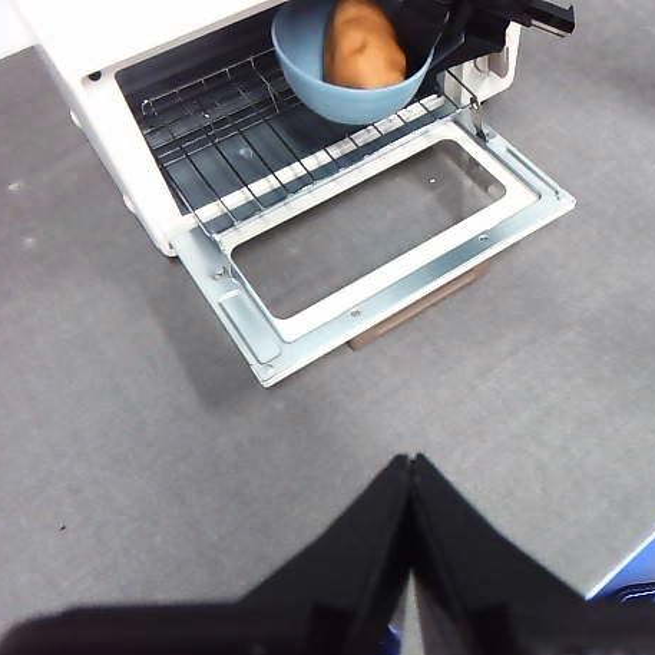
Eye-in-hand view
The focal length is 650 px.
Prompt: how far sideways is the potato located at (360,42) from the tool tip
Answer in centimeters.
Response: 3.7 centimetres left

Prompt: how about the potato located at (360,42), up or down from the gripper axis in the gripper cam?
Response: up

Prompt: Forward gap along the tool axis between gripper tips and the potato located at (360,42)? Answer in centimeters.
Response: 42.0 centimetres

